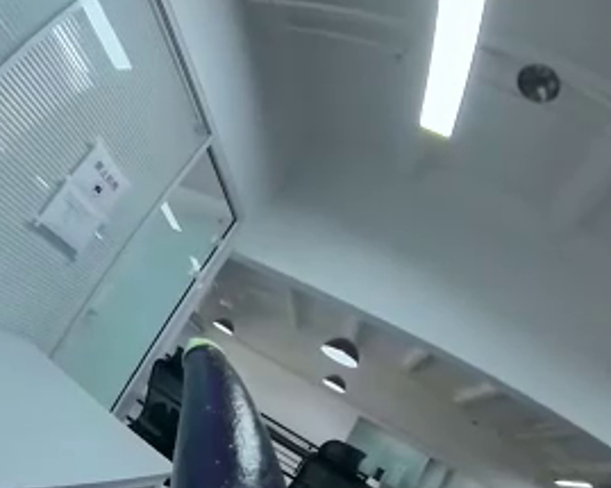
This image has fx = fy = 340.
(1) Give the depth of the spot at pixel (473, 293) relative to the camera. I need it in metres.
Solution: 2.845 m
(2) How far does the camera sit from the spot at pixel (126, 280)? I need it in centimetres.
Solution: 198.6 cm
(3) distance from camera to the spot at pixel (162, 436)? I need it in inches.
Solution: 73.2 in
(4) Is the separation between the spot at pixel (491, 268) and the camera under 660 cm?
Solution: yes
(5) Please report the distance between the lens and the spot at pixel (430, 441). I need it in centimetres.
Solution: 543.4 cm
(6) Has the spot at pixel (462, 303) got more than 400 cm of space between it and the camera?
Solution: no
